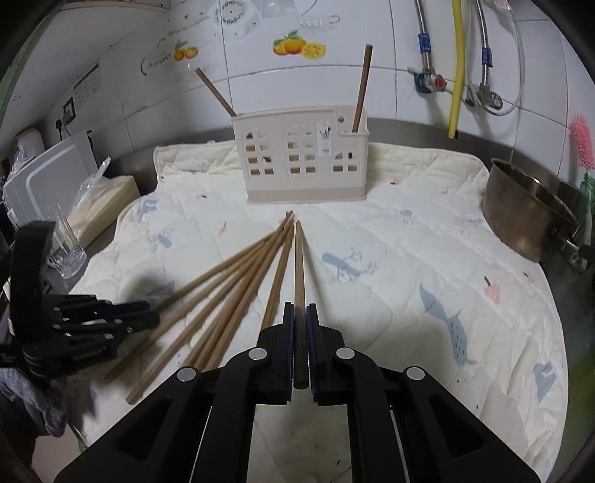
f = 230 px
Quick one: point (235, 190) or point (251, 142), which is farther out from the camera?
Answer:
point (235, 190)
point (333, 306) or point (401, 369) nearer to camera
Answer:
point (401, 369)
What distance is point (145, 130) from the camera at?
Answer:
43.5 cm
Looking at this photo, what's the depth of point (462, 266)?
Answer:
21.3 cm
Work out how far point (380, 144) is from the camera's viewpoint.
Answer:
38.0 cm
